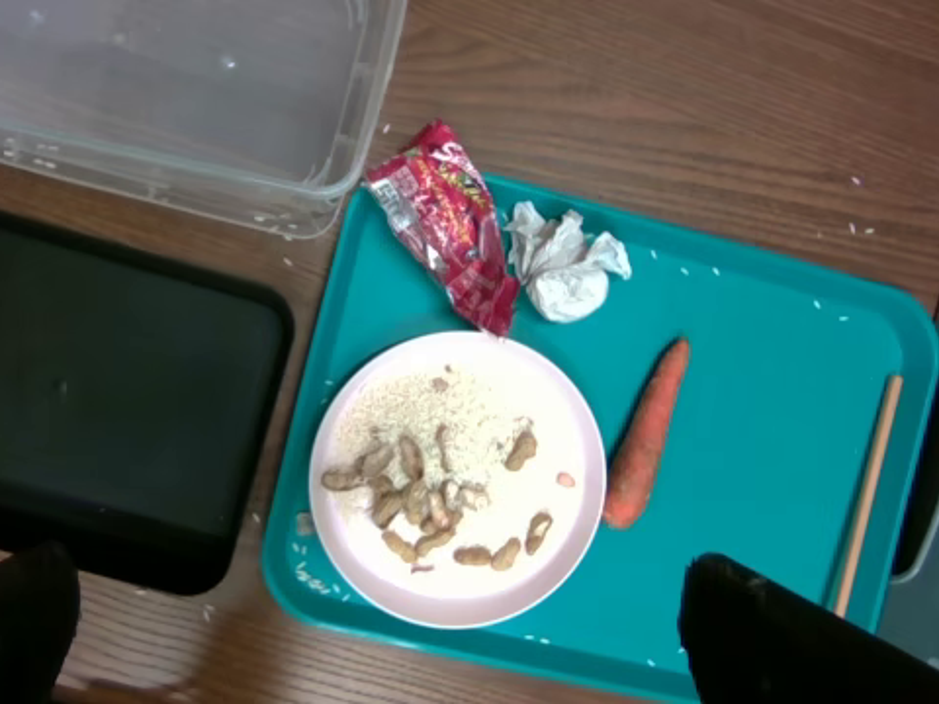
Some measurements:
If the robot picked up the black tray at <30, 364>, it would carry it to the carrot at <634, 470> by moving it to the right in the frame.
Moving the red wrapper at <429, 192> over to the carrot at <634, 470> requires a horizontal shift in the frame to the right.
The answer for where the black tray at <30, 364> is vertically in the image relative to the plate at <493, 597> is up.
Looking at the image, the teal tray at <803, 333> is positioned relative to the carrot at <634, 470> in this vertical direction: up.
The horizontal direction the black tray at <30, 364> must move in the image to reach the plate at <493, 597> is right.
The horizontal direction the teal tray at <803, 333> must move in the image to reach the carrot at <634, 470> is left.
